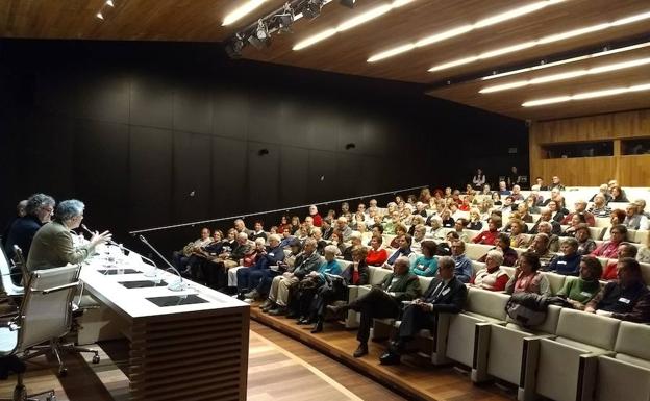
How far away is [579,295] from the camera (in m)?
3.62

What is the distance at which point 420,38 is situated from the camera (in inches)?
287

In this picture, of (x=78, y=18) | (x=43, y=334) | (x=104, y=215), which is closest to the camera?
(x=43, y=334)

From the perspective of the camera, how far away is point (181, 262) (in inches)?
295

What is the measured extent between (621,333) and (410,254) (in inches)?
95.8

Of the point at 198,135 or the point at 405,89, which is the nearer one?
the point at 198,135

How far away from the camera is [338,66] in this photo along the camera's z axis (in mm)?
9234

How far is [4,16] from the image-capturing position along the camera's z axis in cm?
585

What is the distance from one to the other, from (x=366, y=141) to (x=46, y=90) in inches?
223

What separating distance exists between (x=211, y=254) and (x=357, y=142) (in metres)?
4.22

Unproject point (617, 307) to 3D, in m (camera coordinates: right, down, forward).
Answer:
(1.85, 0.68, 3.27)

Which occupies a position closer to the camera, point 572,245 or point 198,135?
point 572,245

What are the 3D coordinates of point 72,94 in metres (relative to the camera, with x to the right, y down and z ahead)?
(-3.62, -1.52, 7.42)

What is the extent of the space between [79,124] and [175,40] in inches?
75.9

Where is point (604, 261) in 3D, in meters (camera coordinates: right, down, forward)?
(2.29, 0.50, 4.23)

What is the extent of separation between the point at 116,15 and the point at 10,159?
2474mm

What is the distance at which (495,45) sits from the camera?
7.40m

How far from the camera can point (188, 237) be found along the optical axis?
8312 mm

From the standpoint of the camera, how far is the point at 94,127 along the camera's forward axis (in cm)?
759

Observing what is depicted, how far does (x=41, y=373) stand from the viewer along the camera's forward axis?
136 inches

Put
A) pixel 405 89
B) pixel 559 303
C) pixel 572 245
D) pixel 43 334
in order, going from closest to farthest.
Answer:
pixel 43 334 → pixel 559 303 → pixel 572 245 → pixel 405 89

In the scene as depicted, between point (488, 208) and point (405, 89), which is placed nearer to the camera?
point (488, 208)

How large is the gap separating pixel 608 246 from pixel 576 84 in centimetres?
512
